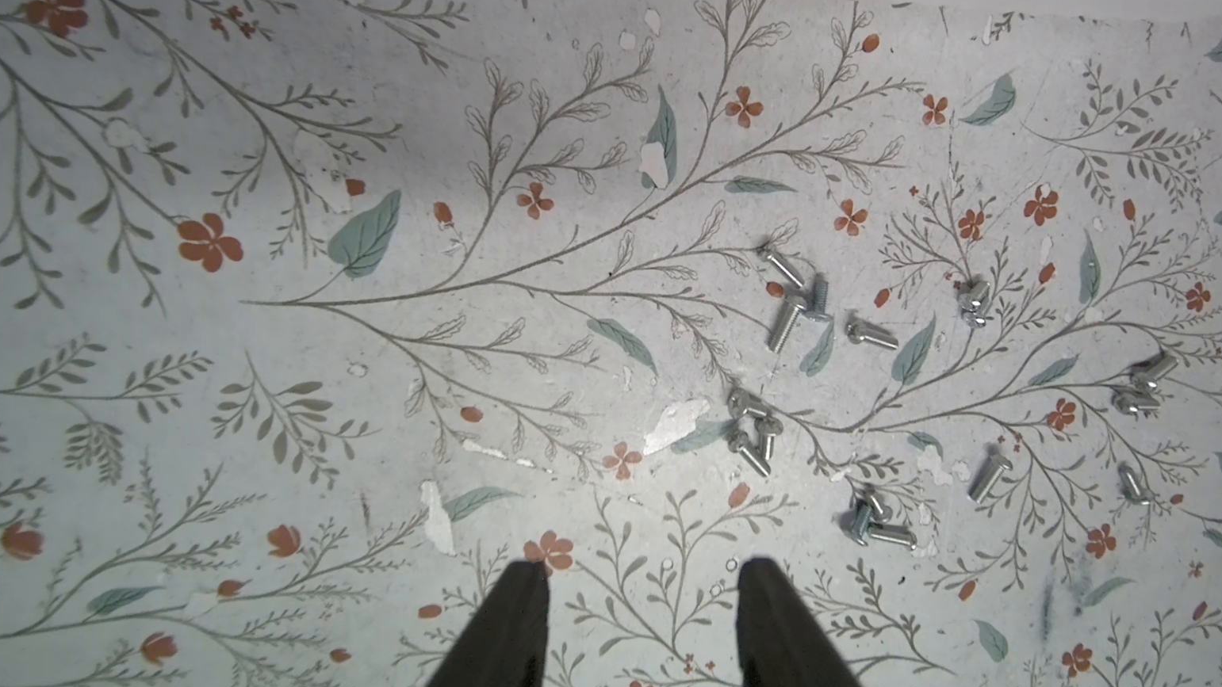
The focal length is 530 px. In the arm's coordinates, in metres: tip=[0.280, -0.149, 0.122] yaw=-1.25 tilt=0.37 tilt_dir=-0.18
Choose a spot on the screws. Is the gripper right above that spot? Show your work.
Screws: pixel (784, 322)
Going straight down, the gripper lands at: (600, 381)
Offset right in the picture ≈ 0.075 m
Offset up in the picture ≈ 0.018 m
Picture right, in the arm's axes = (cos(yaw), sin(yaw)) = (cos(-1.25), sin(-1.25)) = (0.315, -0.949)
Picture up, in the arm's axes = (-sin(yaw), cos(yaw)) = (0.949, 0.315)
Move = offset right × picture right + offset up × picture up = 0.075 × (0.315, -0.949) + 0.018 × (0.949, 0.315) = (0.041, -0.066) m
Goal = tip + move = (0.280, -0.149) + (0.041, -0.066) = (0.321, -0.215) m
Length of the move = √(0.041² + (-0.066)²) = 0.078 m
Lined up (within 0.02 m)? 0.078 ≥ 0.02, so no
